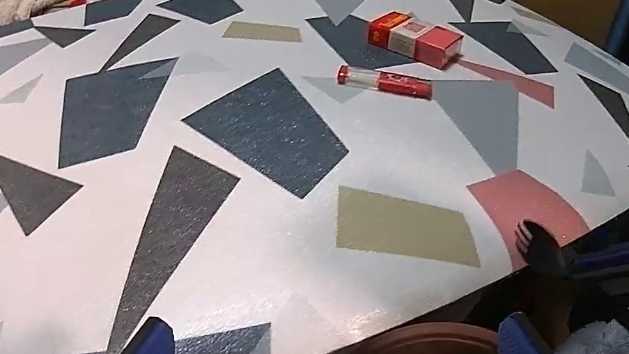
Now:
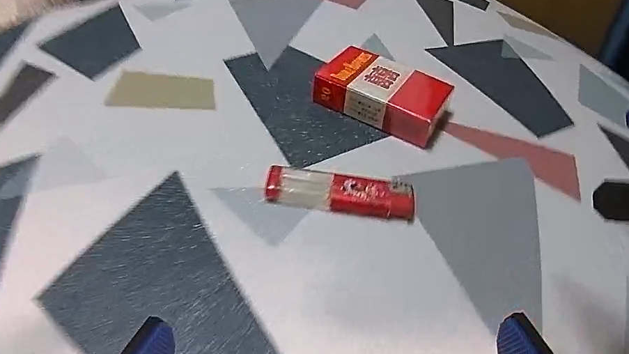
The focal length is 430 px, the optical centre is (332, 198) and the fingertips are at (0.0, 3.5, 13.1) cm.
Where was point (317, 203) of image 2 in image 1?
[370, 85]
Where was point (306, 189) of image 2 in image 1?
[363, 77]
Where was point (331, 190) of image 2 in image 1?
[379, 78]
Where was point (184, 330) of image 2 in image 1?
[284, 134]
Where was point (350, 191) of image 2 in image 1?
[390, 79]
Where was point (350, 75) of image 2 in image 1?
[392, 24]
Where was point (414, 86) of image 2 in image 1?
[435, 33]
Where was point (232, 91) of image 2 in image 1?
[312, 34]
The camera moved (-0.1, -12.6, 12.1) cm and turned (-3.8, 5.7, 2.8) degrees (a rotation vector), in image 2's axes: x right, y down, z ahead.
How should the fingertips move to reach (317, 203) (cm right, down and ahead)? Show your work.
In image 1: (370, 85)
Lens distortion: small
Corrected for the turn = (370, 85) rotated by (3.8, -5.7, -2.8) degrees = (321, 54)
Disparity in y = 54 − 203 = -149 px
Pixels from centre = 54 − 198 = -144 px
Depth = (focal length × move down − pixels from centre × move ahead) ÷ disparity = (430 × (-12.6) − (-144) × 12.1) ÷ (-149) = (-5418 − (-1742.4)) ÷ (-149) = -3675.6 ÷ (-149) = 24.7 cm
Right of the camera = (x − centre x) × depth ÷ focal length = (317 − 332) × 24.7 ÷ 430 = -0.9 cm
Down from the camera = (y − centre y) × depth ÷ focal length = (203 − 198) × 24.7 ÷ 430 = 0.3 cm
From the fingertips = (right, down, depth) − fingertips = (-0.9, 0.3, 24.7) − (0.0, 3.5, 13.1) = (-0.9, -3.2, 11.6) cm
Between the fingers? no
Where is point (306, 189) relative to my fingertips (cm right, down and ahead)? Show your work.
In image 1: (363, 77)
Lens distortion: small
Corrected for the turn = (363, 77) rotated by (3.8, -5.7, -2.8) degrees = (314, 45)
Disparity in y = 45 − 189 = -144 px
Pixels from centre = 45 − 198 = -153 px
Depth = (focal length × move down − pixels from centre × move ahead) ÷ disparity = (430 × (-12.6) − (-153) × 12.1) ÷ (-144) = (-5418 − (-1851.3)) ÷ (-144) = -3566.7 ÷ (-144) = 24.8 cm
Right of the camera = (x − centre x) × depth ÷ focal length = (306 − 332) × 24.8 ÷ 430 = -1.5 cm
Down from the camera = (y − centre y) × depth ÷ focal length = (189 − 198) × 24.8 ÷ 430 = -0.5 cm
From the fingertips = (right, down, depth) − fingertips = (-1.5, -0.5, 24.8) − (0.0, 3.5, 13.1) = (-1.5, -4.0, 11.7) cm
Between the fingers? no
